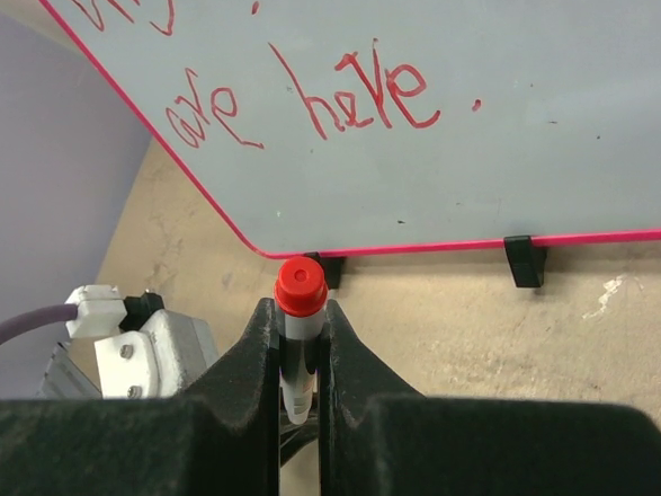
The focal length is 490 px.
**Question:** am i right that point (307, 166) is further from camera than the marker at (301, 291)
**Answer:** yes

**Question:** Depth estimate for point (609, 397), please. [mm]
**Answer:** about 234 millimetres

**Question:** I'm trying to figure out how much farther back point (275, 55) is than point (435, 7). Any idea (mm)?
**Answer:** about 56 millimetres

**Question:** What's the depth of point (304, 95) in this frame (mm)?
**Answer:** about 261 millimetres

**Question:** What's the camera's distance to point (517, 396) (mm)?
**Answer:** about 262 millimetres

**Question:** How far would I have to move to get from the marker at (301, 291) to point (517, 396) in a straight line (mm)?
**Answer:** about 202 millimetres

